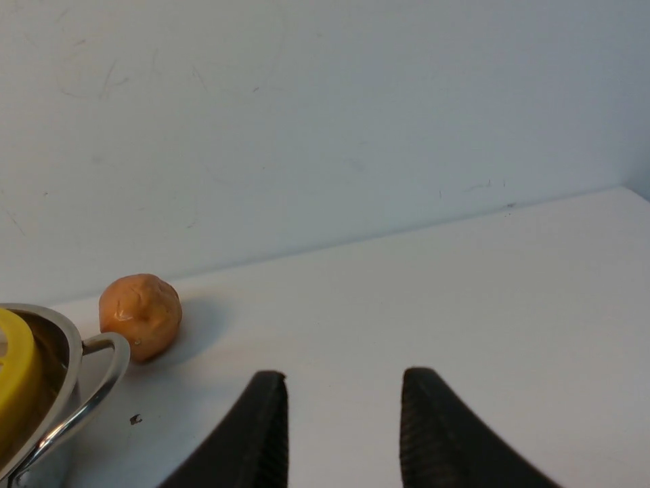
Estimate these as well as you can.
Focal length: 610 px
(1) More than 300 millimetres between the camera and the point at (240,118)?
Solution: yep
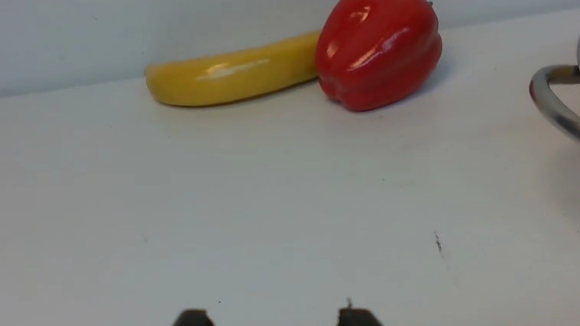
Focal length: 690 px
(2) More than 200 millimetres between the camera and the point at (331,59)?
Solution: yep
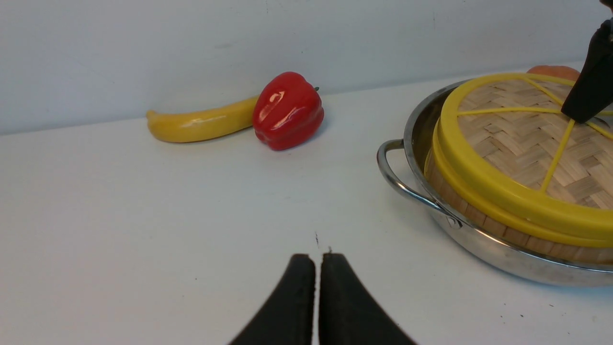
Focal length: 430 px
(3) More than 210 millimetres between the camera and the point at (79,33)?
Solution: yep
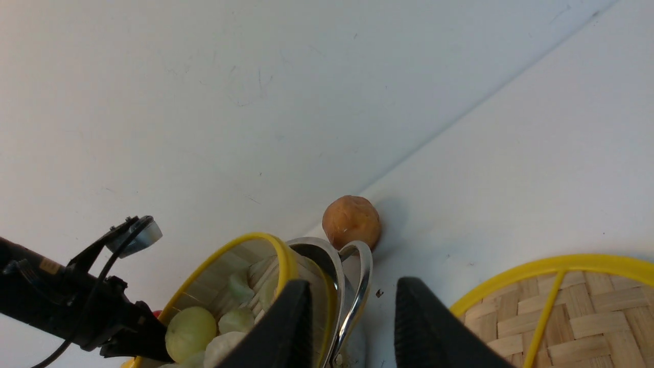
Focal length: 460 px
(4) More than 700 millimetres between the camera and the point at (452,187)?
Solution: nope
